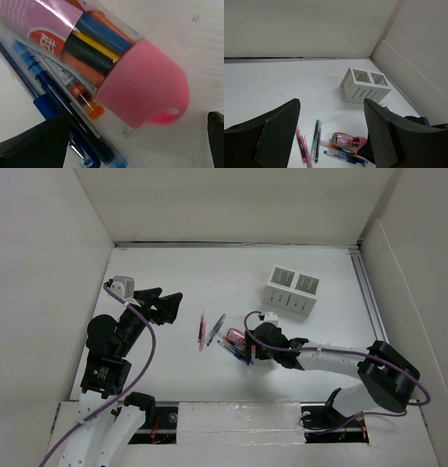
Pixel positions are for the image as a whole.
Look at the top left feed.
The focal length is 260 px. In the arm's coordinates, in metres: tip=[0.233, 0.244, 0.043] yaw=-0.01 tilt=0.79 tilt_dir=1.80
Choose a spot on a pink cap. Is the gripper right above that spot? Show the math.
Pink cap: at (142, 92)
Where the gripper would land: (138, 117)
Offset right in the picture ≈ 0.009 m
Offset up in the picture ≈ 0.018 m
Picture right, in the arm's axes = (cos(yaw), sin(yaw)) = (cos(-0.01), sin(-0.01)) = (1.000, -0.010)
Picture up, in the arm's axes = (-sin(yaw), cos(yaw)) = (0.010, 1.000)
Move = offset right * picture right + offset up * picture up = 0.009 * (1.000, -0.010) + 0.018 * (0.010, 1.000) = (0.009, 0.018) m
Goal = tip + move = (0.233, 0.244) + (0.009, 0.018) = (0.242, 0.262) m
Length of the move = sqrt(0.009^2 + 0.018^2) = 0.02012 m
Lined up (within 0.02 m)? 0.02012 >= 0.02, so no
